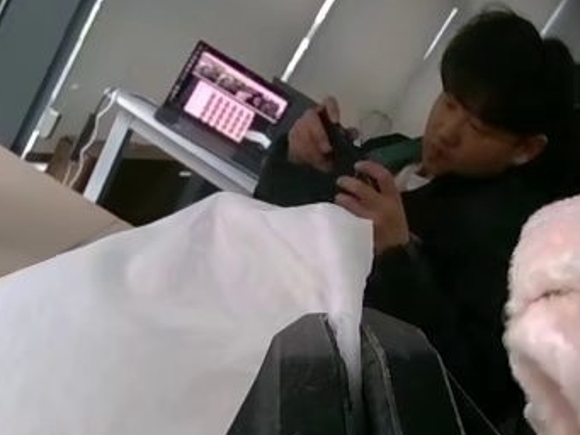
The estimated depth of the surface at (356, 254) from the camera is 0.103 meters.
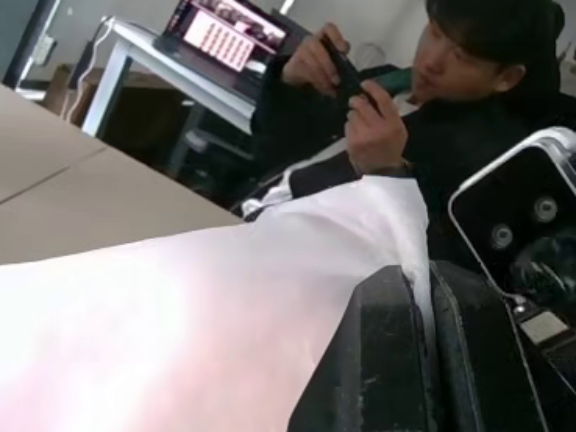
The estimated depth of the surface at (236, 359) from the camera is 0.090 meters.
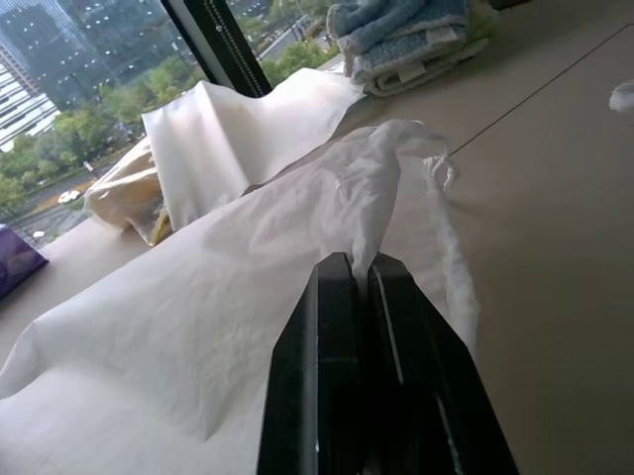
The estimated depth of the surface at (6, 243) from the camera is 0.443 meters.
